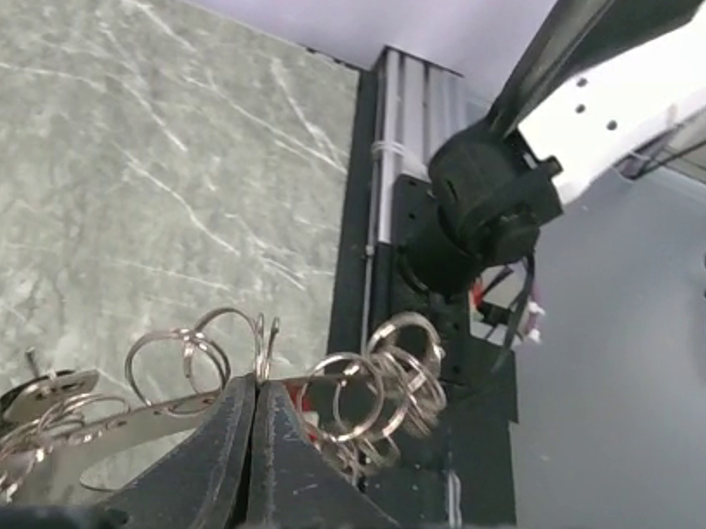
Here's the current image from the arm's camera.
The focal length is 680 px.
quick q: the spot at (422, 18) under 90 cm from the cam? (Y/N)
Y
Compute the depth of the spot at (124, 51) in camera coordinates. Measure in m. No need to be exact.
Looks like 0.58 m.
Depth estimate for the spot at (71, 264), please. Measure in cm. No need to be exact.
Maybe 44 cm.
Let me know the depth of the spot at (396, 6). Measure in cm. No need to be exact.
Estimated at 71 cm.
